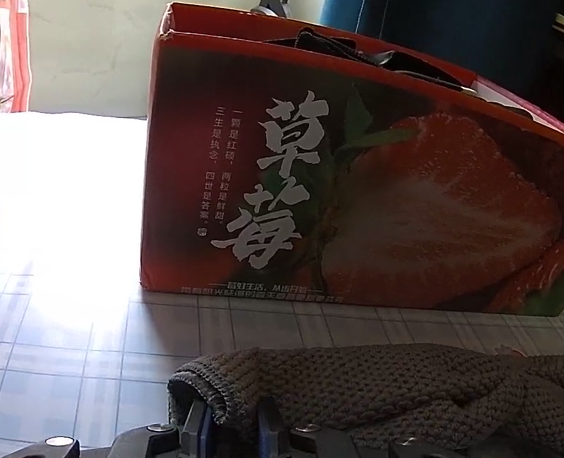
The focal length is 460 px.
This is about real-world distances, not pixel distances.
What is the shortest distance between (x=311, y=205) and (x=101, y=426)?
0.440 feet

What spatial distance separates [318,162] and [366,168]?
0.024 meters

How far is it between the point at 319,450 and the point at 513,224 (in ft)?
0.685

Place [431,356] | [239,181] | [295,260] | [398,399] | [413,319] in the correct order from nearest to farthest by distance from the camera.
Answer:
1. [398,399]
2. [431,356]
3. [239,181]
4. [295,260]
5. [413,319]

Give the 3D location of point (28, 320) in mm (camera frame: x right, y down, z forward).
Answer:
(-119, 41, 191)

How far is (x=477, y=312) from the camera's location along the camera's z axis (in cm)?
28.2

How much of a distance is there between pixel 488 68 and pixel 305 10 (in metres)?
1.253

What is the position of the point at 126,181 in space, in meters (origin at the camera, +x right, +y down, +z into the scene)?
(-0.115, -0.038, 0.331)

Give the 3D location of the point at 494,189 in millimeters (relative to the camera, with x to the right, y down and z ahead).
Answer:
(115, -24, 230)

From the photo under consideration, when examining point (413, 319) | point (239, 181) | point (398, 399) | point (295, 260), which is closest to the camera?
point (398, 399)

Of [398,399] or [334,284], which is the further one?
[334,284]

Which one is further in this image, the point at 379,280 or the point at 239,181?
the point at 379,280

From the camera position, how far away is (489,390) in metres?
0.170

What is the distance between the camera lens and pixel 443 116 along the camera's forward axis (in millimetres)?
203

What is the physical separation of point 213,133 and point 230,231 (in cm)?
5.0

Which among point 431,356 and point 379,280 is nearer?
point 431,356

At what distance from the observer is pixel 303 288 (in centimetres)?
24.4

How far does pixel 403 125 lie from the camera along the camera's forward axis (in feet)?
0.666

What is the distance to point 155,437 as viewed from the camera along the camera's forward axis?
9.0 cm

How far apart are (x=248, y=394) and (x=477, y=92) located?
0.403m

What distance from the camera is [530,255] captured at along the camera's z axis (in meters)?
0.263

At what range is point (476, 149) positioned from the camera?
0.215 m

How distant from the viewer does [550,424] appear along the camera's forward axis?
0.553 feet
